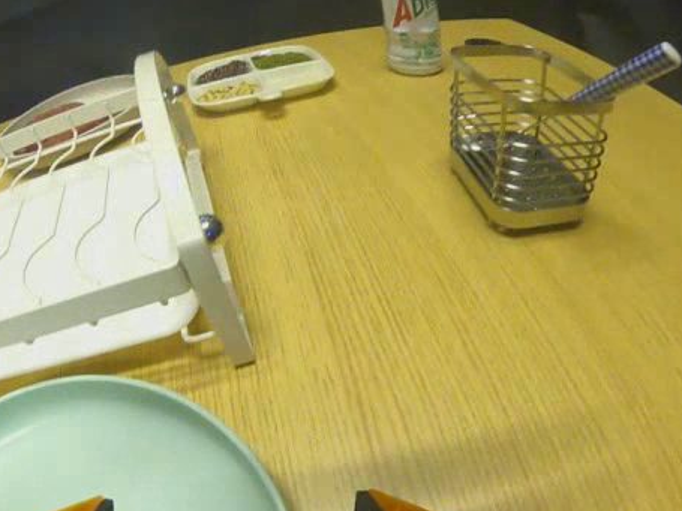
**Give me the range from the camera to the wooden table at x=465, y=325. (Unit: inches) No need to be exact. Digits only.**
9

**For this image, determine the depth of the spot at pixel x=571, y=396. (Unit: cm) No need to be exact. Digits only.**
19

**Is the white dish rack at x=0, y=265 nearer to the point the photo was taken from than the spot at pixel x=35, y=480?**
No.

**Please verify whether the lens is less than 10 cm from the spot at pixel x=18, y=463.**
No.

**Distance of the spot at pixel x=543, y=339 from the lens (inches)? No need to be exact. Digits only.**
8

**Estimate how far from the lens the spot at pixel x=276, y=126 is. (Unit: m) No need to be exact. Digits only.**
0.44

